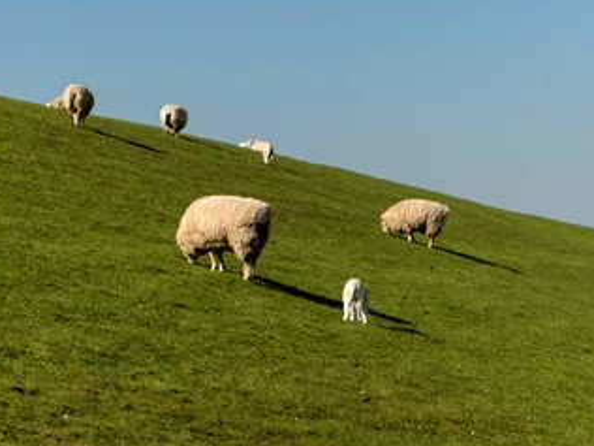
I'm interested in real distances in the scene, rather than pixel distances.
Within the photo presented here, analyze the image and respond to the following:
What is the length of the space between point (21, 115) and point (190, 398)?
110ft

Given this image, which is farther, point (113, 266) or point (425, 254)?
point (425, 254)

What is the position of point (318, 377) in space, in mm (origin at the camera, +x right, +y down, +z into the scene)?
(548, 3910, 22308)

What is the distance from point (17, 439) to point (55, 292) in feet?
31.9

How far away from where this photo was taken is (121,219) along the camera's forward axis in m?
34.7

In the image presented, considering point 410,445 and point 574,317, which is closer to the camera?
point 410,445

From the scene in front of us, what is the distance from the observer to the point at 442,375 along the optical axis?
25311 mm

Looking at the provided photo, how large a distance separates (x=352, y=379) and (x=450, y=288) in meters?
15.8

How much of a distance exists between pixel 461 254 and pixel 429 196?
27.1 meters

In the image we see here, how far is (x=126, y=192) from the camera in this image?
39.2 metres

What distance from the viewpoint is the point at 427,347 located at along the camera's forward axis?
27978 mm

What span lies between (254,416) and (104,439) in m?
3.98

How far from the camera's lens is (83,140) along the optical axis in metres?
47.3

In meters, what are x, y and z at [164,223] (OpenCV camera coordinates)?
(-5.38, 0.01, 36.08)

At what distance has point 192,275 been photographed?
29.1 meters

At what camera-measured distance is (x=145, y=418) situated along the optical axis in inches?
667

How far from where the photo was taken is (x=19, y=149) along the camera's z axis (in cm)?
4106

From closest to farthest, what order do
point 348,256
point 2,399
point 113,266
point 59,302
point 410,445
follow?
point 2,399
point 410,445
point 59,302
point 113,266
point 348,256

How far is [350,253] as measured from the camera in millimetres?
40218

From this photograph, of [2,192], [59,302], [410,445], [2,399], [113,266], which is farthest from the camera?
[2,192]

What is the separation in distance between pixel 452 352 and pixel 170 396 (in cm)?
1222

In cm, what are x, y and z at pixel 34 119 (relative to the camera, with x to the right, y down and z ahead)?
(-1413, -554, 4826)
